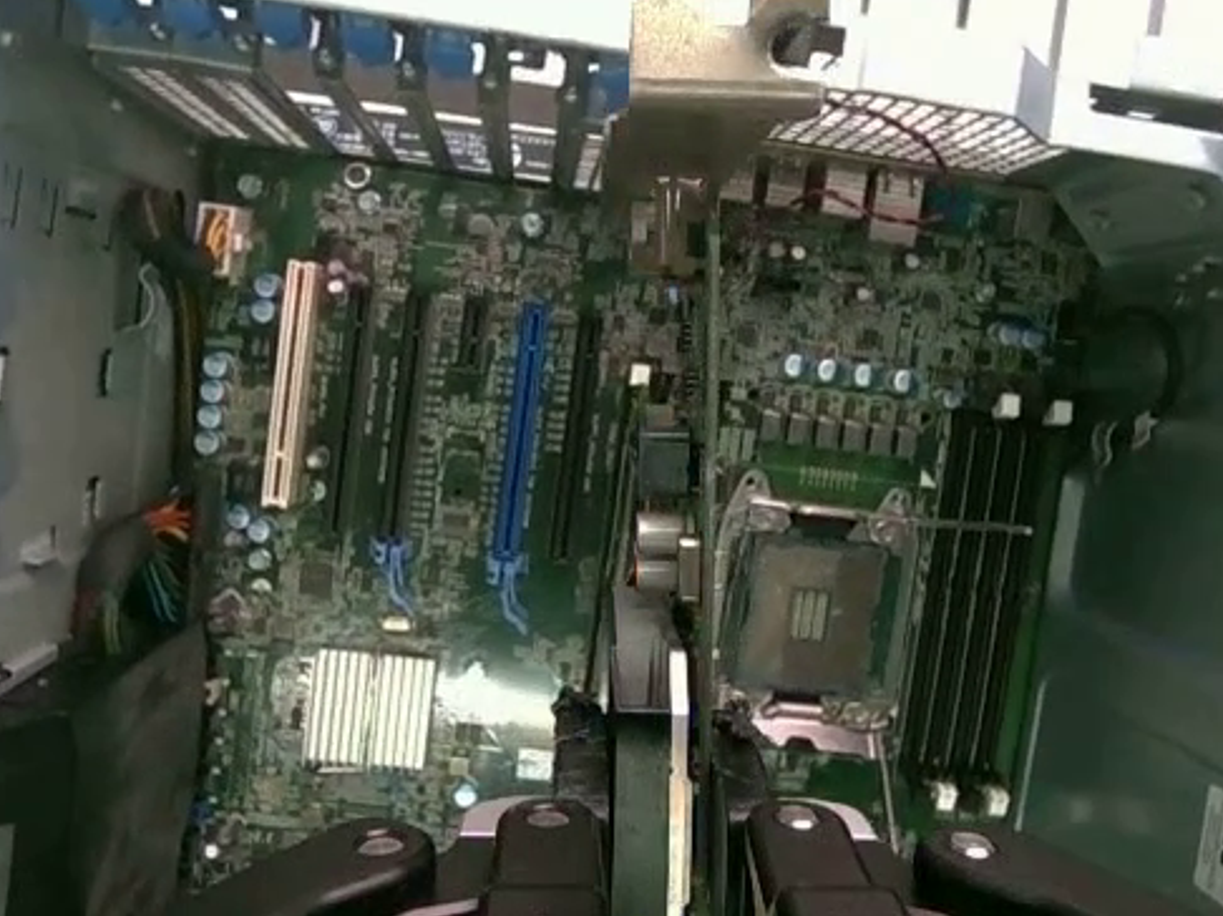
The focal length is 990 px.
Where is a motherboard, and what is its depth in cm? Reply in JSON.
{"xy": [444, 363], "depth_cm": 35.7}
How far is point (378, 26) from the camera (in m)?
0.229
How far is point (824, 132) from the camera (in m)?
0.300
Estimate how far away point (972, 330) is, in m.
0.372
